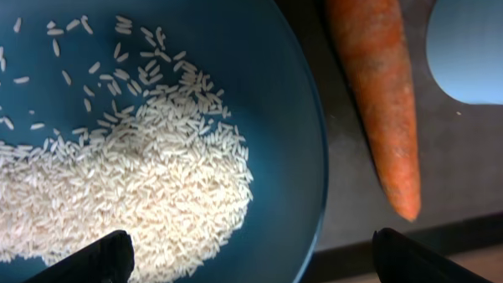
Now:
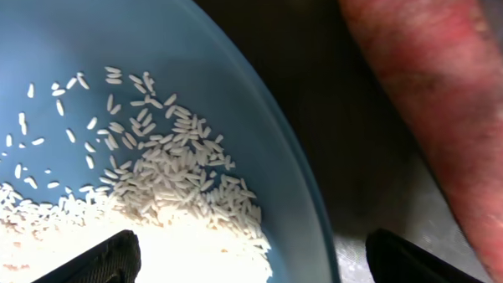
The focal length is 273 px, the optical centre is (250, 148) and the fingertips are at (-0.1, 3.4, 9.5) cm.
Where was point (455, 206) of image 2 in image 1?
[375, 146]
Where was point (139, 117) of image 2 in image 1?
[147, 67]
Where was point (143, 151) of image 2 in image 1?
[148, 98]
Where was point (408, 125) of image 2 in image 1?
[356, 92]
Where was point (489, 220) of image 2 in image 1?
[392, 153]
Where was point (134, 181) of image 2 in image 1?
[136, 124]
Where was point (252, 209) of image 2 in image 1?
[241, 150]
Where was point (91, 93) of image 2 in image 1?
[96, 38]
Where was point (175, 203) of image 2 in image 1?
[176, 144]
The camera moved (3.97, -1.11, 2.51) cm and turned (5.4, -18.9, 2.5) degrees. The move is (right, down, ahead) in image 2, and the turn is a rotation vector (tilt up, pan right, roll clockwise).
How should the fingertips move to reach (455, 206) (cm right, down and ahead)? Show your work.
In image 1: (375, 146)
Lens distortion: small
With the camera's turn undone = (375, 146) rotated by (-5.4, 18.9, -2.5) degrees = (510, 166)
Parallax in x = 510 - 455 = 55 px
Pixels from centre = 510 - 250 = 260 px
Depth = (focal length · move right - pixels from centre · move ahead) / parallax = (273 · 3.97 - 260 · 2.51) / 55 = (1083.81 - 652.6) / 55 = 431.21 / 55 = 7.8 cm
Right of the camera = (x - centre x) · depth / focal length = (455 - 250) · 7.8 / 273 = 5.9 cm
Down from the camera = (y - centre y) · depth / focal length = (206 - 148) · 7.8 / 273 = 1.7 cm
Offset = (right, down, depth) - fingertips = (5.9, 1.7, 7.8) - (-0.1, 3.4, 9.5) = (6.0, -1.7, -1.7) cm
Between the fingers? no
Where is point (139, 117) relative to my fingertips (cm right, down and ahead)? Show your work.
In image 1: (147, 67)
Lens distortion: small
With the camera's turn undone = (147, 67) rotated by (-5.4, 18.9, -2.5) degrees = (240, 101)
Parallax in x = 240 - 139 = 101 px
Pixels from centre = 240 - 250 = -10 px
Depth = (focal length · move right - pixels from centre · move ahead) / parallax = (273 · 3.97 - (-10) · 2.51) / 101 = (1083.81 - (-25.1)) / 101 = 1108.91 / 101 = 11.0 cm
Right of the camera = (x - centre x) · depth / focal length = (139 - 250) · 11.0 / 273 = -4.5 cm
Down from the camera = (y - centre y) · depth / focal length = (117 - 148) · 11.0 / 273 = -1.2 cm
Offset = (right, down, depth) - fingertips = (-4.5, -1.2, 11.0) - (-0.1, 3.4, 9.5) = (-4.4, -4.6, 1.5) cm
Between the fingers? no
